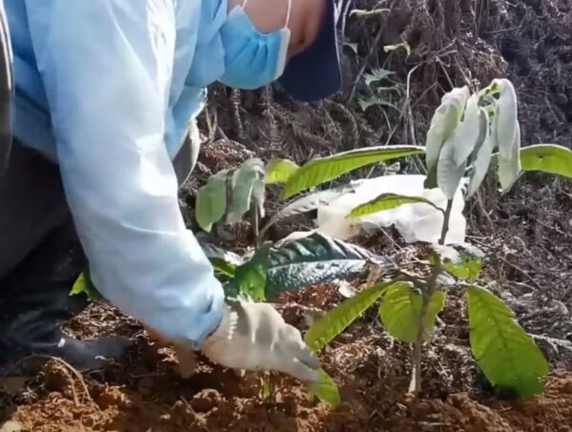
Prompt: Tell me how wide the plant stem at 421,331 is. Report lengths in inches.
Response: Just about 0.4 inches.

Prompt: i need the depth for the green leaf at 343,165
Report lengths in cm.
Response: I'd estimate 210.5 centimeters.

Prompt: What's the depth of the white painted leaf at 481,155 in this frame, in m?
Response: About 1.925 meters from the camera.

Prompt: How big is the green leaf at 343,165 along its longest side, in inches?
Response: About 8.0 inches, I think.

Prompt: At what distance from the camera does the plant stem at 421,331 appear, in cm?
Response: The depth is 210.9 centimeters.

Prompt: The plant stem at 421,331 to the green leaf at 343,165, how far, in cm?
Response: About 25.8 centimeters.

